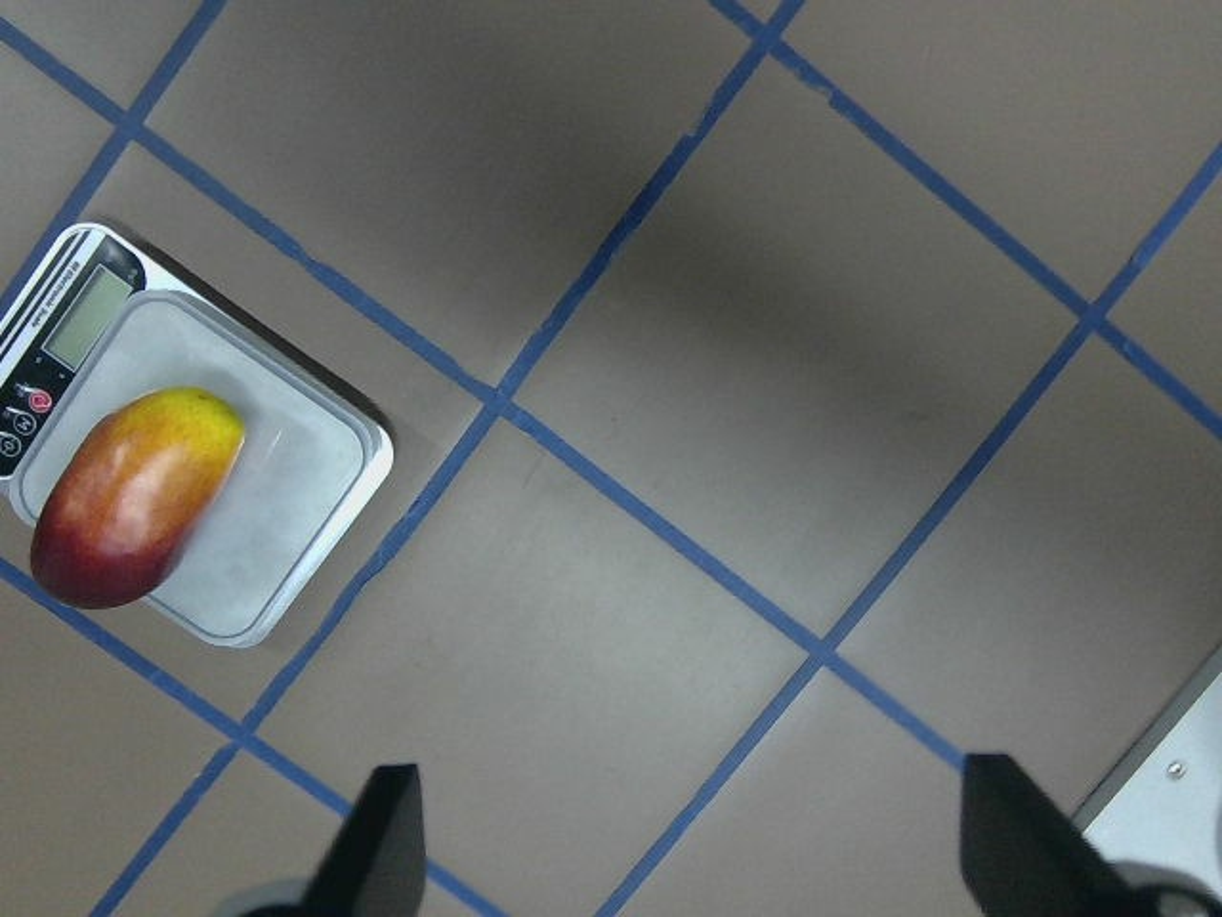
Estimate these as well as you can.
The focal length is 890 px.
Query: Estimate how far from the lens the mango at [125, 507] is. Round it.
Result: 40 cm
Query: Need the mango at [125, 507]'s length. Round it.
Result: 11 cm
